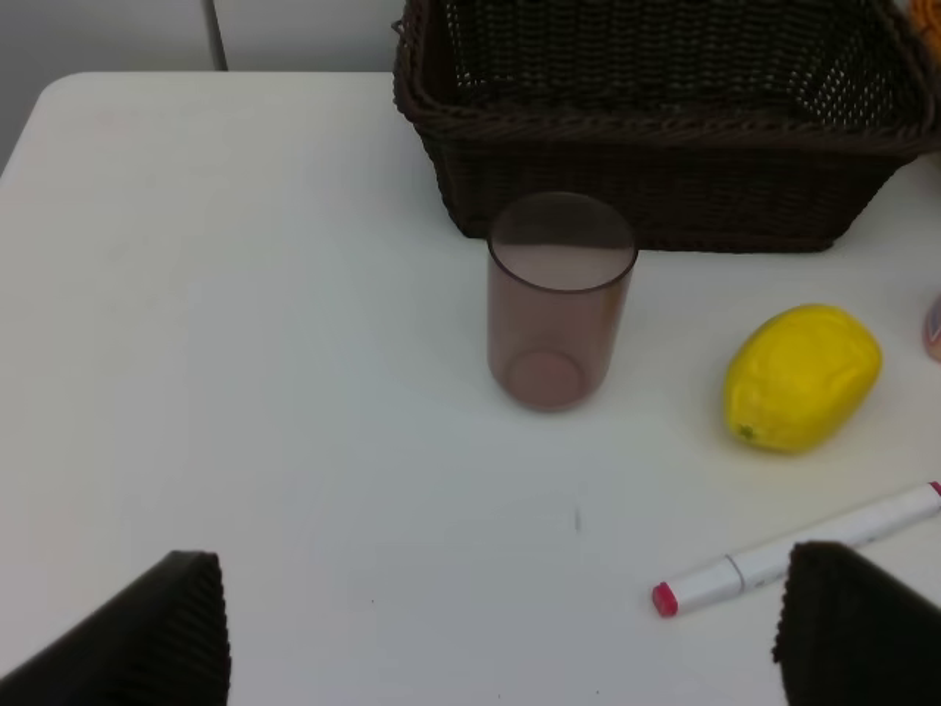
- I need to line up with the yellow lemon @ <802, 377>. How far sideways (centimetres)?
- Right: 14.5 centimetres
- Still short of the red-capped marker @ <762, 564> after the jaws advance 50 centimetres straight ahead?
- No
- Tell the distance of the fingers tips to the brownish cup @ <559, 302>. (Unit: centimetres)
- About 26.5 centimetres
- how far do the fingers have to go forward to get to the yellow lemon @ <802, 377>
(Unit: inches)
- About 10.6 inches
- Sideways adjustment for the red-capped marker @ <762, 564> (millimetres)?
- Right: 122 millimetres
